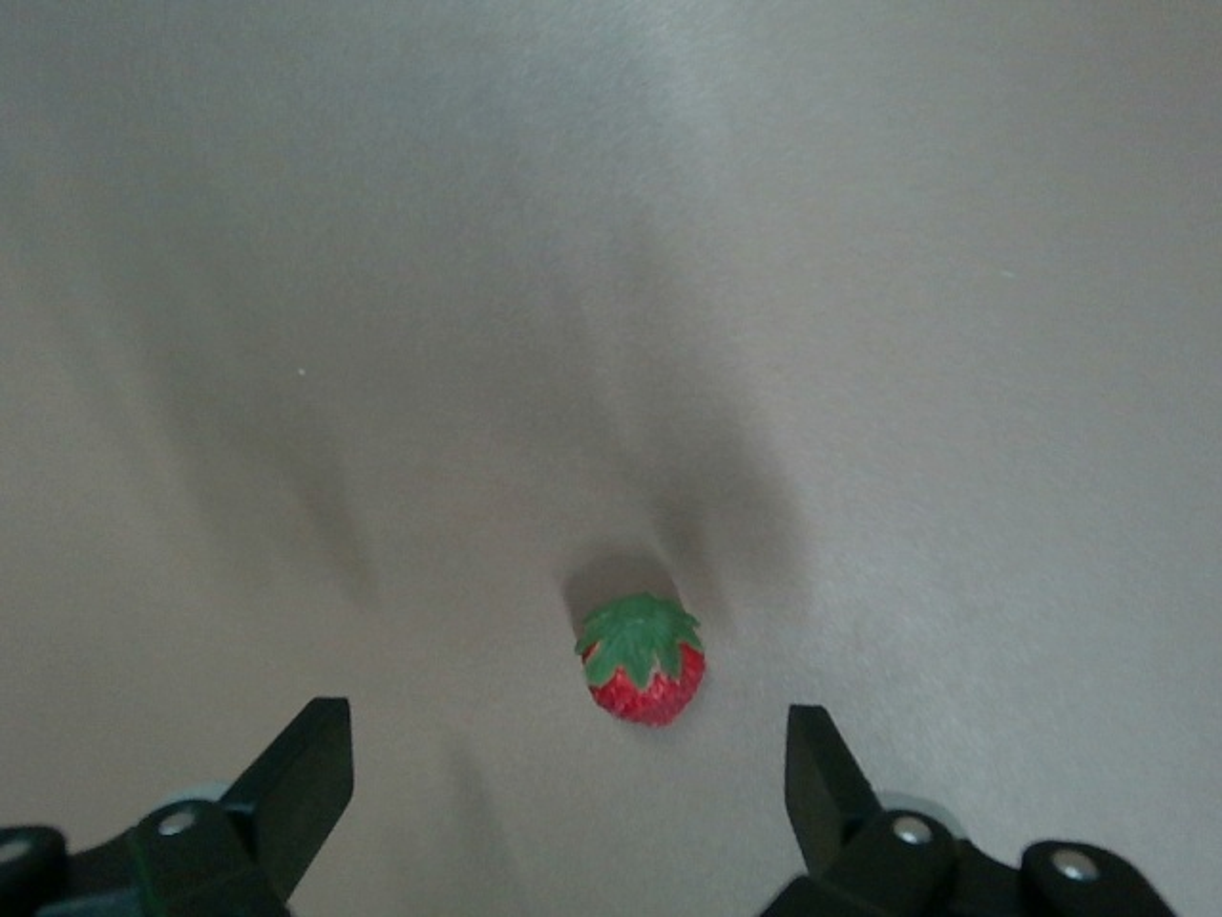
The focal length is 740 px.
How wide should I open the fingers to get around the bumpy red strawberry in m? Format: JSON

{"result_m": 0.031}

